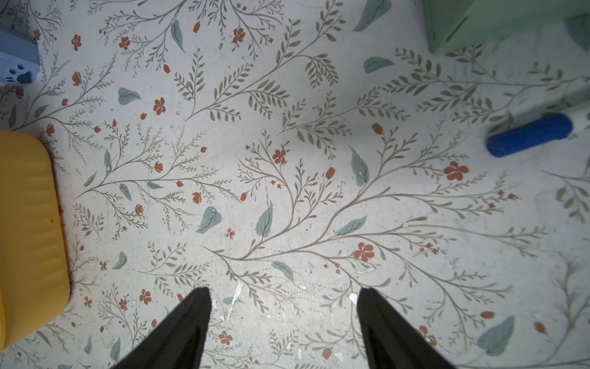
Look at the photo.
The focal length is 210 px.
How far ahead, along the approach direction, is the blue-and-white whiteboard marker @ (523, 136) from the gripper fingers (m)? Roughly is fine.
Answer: Around 0.07 meters to go.
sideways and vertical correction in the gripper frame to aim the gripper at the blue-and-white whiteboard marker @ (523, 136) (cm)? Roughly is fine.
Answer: Aligning the claw with the blue-and-white whiteboard marker @ (523, 136) in the tool frame takes 16 centimeters to the right and 5 centimeters up.
